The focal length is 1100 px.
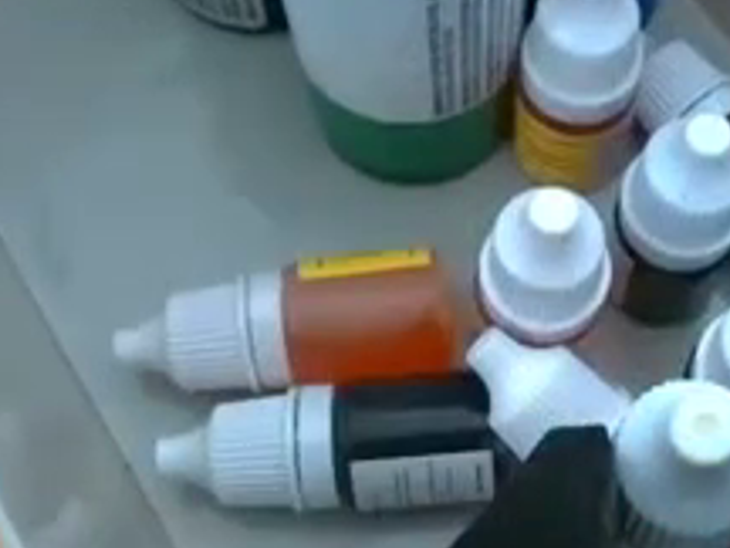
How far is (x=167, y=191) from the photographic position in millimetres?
189

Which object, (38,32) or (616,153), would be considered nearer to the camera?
(616,153)

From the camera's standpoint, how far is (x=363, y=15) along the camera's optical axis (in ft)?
0.455

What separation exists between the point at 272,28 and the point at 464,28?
0.204 ft

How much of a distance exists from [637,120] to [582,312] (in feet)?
0.148

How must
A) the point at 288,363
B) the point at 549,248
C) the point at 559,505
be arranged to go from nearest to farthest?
the point at 559,505
the point at 549,248
the point at 288,363

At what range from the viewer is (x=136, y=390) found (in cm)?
17.7

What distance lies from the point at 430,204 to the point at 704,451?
101 mm

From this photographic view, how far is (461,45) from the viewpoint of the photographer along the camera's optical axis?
0.477 ft

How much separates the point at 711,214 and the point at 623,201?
0.048 ft

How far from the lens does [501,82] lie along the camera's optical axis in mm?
161

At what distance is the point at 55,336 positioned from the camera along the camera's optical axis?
0.181 metres

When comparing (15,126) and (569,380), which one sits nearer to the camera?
(569,380)

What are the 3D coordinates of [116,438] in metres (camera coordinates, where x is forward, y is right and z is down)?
(0.174, -0.036, 0.024)

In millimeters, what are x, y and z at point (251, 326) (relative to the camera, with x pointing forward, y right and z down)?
(159, -15, 7)

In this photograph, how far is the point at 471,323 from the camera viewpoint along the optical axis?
0.170 metres

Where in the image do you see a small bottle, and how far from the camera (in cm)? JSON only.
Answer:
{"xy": [694, 471], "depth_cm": 8.6}

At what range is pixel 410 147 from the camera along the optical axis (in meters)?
0.169
